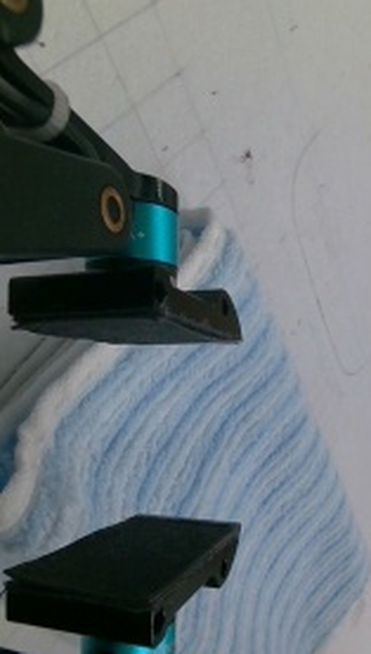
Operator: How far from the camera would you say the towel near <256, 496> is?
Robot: 22.4 cm.
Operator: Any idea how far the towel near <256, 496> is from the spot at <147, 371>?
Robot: 9.3 cm.
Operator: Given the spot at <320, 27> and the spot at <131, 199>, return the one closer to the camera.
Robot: The spot at <131, 199>.
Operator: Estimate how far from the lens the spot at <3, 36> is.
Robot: 5.7 cm.
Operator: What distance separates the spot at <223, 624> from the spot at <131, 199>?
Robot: 20.4 cm.
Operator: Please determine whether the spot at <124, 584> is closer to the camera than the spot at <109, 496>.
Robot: Yes.
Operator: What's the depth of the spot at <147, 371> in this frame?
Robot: 17.0 cm.
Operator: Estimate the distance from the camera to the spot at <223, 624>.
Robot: 21.4 cm.
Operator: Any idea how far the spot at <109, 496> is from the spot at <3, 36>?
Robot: 13.8 cm.
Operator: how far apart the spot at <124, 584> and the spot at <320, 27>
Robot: 23.8 cm.
